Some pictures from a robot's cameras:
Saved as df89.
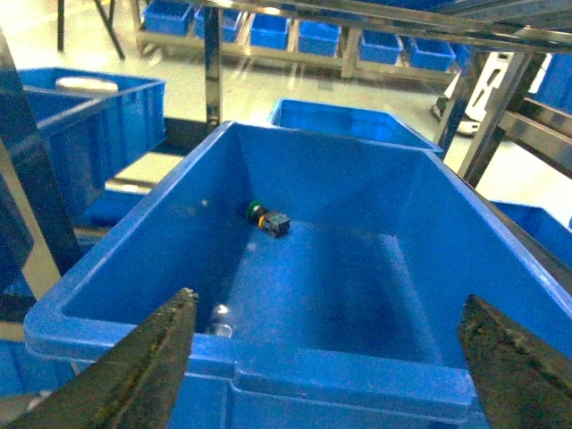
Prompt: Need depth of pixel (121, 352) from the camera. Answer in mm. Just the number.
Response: 72

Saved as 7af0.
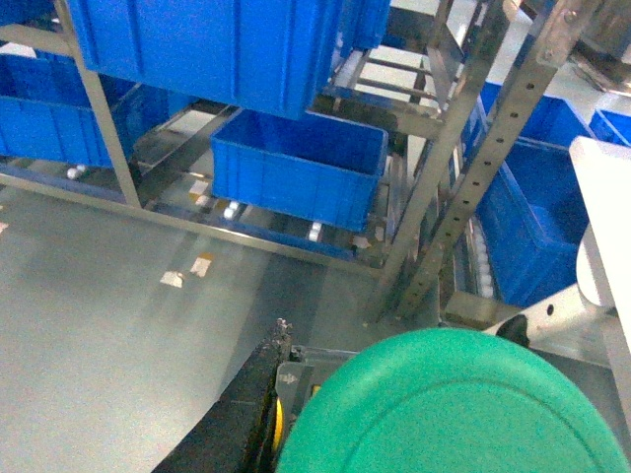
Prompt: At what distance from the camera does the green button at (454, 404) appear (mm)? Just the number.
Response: 67

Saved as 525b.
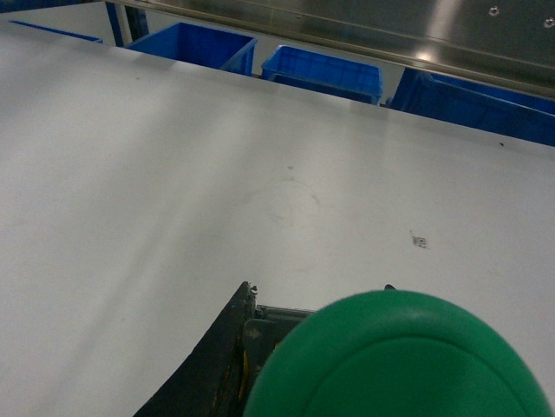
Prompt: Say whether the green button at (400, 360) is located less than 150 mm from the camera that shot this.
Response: Yes

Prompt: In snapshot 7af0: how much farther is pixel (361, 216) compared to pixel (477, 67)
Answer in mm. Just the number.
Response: 416

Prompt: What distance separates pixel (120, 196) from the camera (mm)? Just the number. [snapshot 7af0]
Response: 994

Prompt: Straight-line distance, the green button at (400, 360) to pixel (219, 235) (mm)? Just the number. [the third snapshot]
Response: 282

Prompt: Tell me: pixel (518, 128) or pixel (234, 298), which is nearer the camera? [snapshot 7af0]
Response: pixel (518, 128)

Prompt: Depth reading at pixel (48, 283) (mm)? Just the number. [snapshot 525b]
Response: 279

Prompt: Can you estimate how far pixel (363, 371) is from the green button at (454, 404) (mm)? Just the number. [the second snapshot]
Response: 16

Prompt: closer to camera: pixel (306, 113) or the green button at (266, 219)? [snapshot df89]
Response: green button at (266, 219)

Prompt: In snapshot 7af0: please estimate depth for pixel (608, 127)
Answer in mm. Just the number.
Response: 1235

